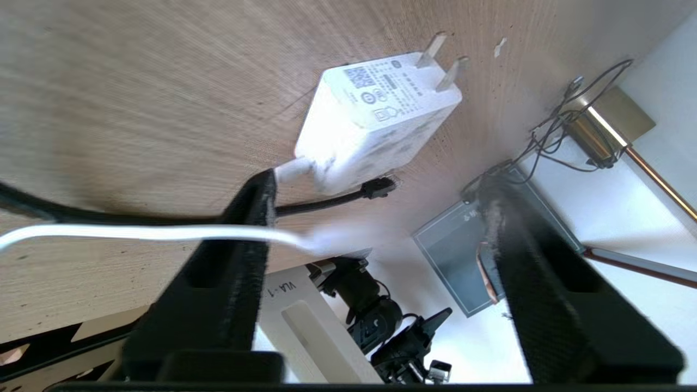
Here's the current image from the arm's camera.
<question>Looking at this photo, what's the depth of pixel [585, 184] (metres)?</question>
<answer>0.837 m</answer>
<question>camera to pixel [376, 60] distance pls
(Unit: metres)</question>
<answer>0.157 m</answer>
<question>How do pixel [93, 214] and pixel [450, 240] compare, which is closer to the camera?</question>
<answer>pixel [93, 214]</answer>
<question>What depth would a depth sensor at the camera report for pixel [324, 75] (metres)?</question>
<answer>0.141 m</answer>
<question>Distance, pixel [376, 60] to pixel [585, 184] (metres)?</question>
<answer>0.876 m</answer>
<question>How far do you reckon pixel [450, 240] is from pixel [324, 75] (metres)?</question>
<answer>0.864 m</answer>
